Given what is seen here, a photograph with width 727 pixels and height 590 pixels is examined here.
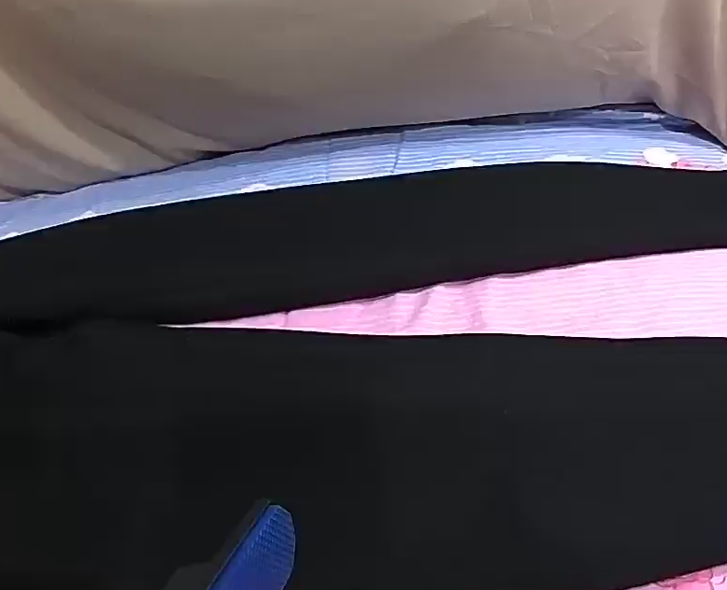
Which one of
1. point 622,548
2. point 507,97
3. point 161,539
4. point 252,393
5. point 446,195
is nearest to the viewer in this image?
point 622,548

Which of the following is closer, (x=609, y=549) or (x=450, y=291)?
(x=609, y=549)

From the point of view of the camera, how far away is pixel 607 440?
226 mm

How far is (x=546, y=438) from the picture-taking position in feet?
0.76

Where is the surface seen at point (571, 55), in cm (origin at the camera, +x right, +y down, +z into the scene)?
(17.4, -22.0, 46.6)

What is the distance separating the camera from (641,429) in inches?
8.94

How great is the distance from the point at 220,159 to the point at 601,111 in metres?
0.40

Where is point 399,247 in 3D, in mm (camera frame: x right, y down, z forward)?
(23, -31, 377)

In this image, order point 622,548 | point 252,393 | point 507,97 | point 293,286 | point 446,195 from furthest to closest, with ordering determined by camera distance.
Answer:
point 507,97 → point 446,195 → point 293,286 → point 252,393 → point 622,548

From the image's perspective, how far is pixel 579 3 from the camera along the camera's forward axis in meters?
0.42

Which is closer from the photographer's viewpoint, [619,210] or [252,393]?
[252,393]

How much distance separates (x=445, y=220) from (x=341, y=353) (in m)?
0.15

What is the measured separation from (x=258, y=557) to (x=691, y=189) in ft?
1.48

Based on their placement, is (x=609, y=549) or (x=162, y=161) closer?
(x=609, y=549)

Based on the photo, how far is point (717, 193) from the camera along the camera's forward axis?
41.1 centimetres

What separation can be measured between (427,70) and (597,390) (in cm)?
33.5

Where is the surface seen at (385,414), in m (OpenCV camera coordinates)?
(0.009, 0.053, 0.256)

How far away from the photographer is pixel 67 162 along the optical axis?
0.57 m

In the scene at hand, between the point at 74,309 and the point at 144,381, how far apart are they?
0.10 m

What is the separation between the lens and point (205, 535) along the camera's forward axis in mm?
215

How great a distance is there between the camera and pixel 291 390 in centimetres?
27.6

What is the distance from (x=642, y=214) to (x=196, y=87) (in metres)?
0.39

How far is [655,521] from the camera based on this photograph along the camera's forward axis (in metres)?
0.19
